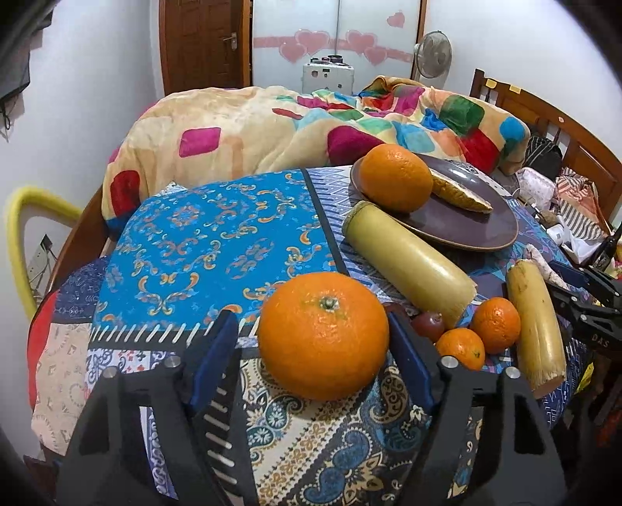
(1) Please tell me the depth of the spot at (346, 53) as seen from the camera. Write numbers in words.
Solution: One hundred forty-six centimetres.
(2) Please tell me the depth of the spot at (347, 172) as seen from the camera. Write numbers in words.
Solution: Twenty-seven centimetres.
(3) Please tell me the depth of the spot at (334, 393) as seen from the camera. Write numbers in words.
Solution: Nine centimetres.
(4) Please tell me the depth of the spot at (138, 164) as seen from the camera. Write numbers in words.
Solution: Forty-two centimetres.
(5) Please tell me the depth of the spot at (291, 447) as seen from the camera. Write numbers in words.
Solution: Eight centimetres.
